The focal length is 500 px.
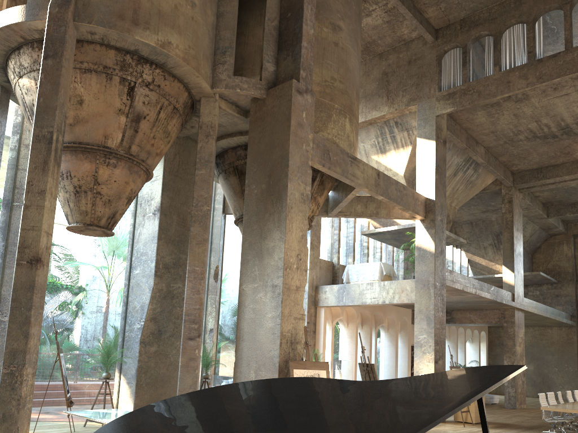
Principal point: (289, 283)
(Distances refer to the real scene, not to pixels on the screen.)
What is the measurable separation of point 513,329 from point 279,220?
14.2 metres

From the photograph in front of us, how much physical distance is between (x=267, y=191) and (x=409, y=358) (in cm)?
1436

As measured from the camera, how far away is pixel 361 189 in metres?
12.1

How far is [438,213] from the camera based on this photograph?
1427 cm

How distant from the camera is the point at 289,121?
873 centimetres

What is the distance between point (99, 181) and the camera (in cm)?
849

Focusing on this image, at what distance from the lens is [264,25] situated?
940cm

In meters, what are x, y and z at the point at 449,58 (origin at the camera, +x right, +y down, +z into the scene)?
(4.81, -6.75, 14.86)

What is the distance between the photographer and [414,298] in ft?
48.0

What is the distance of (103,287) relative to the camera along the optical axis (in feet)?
148

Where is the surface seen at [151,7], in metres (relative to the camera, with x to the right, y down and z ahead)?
(-2.17, -4.37, 7.83)

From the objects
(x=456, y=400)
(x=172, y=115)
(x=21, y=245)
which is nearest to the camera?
(x=456, y=400)

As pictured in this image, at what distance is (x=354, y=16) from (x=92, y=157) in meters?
7.74

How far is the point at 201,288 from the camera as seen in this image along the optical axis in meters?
8.81

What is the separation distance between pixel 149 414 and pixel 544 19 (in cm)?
2057

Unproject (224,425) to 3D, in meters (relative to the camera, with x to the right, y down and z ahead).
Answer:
(-0.20, 0.43, 1.51)

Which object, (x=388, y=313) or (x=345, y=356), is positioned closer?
(x=345, y=356)

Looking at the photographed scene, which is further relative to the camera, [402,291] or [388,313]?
[388,313]

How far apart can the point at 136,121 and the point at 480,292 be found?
12.2 metres

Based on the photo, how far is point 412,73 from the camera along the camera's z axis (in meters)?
15.3

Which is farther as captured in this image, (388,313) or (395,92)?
(388,313)

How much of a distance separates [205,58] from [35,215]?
4.15m

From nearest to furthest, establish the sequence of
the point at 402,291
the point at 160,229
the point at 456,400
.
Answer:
the point at 456,400, the point at 160,229, the point at 402,291
